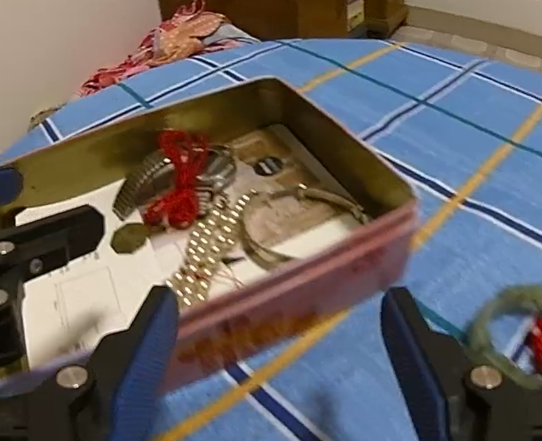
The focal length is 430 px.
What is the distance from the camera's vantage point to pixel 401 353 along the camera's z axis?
0.098 meters

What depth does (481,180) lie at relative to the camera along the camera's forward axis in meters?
0.236

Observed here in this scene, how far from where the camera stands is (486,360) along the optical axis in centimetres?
14.9

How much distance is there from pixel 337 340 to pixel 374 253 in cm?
4.2

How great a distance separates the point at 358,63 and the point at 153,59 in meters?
0.925

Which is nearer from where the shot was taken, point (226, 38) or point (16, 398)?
point (16, 398)

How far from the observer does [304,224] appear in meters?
0.228

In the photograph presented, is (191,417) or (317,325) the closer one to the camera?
(191,417)

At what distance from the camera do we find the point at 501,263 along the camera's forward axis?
7.55 inches

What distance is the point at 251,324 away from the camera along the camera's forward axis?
160 millimetres

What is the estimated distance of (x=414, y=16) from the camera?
1.951 metres

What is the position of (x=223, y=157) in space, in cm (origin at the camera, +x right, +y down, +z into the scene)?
(-3.0, -3.9, 26.1)

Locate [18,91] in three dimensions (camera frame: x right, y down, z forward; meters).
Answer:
(-0.716, -0.349, 1.001)

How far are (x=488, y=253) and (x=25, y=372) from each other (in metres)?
0.215

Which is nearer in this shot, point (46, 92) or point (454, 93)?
point (454, 93)

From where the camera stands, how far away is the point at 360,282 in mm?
178

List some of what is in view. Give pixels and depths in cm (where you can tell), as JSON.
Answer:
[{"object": "green bangle", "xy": [539, 331]}, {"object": "round table", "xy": [529, 200], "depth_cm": 21.7}]

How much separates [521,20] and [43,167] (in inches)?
86.47
